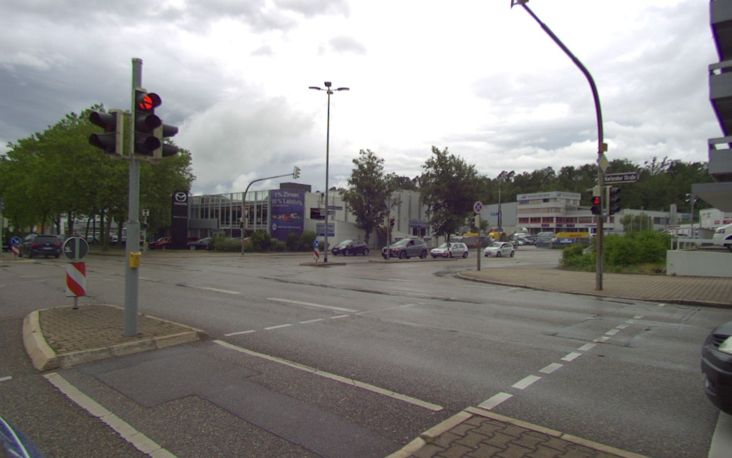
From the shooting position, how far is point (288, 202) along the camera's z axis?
47396 mm

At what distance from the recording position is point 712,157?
892 inches

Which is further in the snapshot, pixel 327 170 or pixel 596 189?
pixel 327 170

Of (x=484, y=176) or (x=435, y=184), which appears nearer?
(x=484, y=176)

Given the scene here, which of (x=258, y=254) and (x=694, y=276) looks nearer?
(x=694, y=276)

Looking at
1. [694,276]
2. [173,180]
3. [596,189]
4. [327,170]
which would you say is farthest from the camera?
[173,180]

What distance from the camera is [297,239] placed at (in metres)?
42.1

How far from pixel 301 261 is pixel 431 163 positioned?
33.9 meters

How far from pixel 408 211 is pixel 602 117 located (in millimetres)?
47859

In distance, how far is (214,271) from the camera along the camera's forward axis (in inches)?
747

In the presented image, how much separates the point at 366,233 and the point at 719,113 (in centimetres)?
3371

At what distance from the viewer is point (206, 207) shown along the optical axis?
194ft

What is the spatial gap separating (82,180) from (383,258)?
26.3 m

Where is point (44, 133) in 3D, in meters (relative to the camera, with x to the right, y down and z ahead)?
(-32.58, -9.42, 44.15)

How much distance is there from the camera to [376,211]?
49691 mm

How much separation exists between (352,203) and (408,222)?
14222 millimetres

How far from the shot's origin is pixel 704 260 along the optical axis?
52.4 feet

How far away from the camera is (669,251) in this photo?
20.5m

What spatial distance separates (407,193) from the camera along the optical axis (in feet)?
200

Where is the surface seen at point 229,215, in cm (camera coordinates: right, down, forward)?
(-1677, -156, 5351)

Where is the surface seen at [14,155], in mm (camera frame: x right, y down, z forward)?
(-37093, -7579, 45926)

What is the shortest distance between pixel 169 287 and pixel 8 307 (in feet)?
13.2

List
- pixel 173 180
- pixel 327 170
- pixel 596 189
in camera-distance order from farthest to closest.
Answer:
pixel 173 180
pixel 327 170
pixel 596 189
